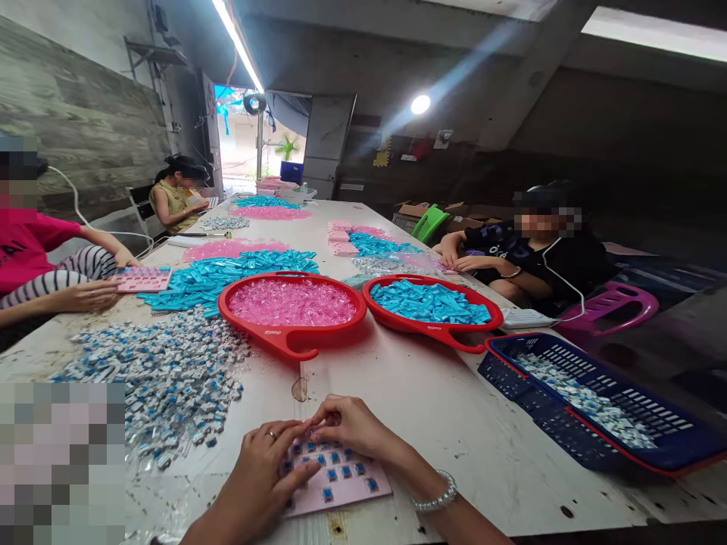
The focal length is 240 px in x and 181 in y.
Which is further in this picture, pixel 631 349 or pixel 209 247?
pixel 631 349

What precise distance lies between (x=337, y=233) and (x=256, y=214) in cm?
64.3

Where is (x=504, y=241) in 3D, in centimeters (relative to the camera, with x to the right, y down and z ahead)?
(61.1, -18.6, 125.5)

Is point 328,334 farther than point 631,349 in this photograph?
No

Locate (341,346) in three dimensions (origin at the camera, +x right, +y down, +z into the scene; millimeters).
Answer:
(-50, 207, 504)

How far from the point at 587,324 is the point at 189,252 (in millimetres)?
2630

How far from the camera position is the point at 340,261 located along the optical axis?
0.971 meters

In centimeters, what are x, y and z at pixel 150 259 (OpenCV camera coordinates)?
(-76.7, -6.3, 69.7)

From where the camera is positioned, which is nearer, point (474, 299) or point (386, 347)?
point (386, 347)

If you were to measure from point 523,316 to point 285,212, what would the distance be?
4.596 feet

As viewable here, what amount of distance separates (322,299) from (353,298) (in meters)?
0.079

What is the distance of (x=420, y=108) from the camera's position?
3.241 metres

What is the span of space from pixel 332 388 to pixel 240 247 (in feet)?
2.403

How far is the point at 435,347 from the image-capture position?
24.96 inches

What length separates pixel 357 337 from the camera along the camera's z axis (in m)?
0.537

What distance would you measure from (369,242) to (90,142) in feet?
5.603

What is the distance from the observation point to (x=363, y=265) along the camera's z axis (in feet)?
3.151

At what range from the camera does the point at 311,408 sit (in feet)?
1.278

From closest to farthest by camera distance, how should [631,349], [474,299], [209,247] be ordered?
[474,299] < [209,247] < [631,349]

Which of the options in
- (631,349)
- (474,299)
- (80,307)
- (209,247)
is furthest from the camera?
(631,349)

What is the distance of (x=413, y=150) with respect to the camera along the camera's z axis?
3666 millimetres

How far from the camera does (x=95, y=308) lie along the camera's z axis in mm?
430

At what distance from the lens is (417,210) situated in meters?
3.448
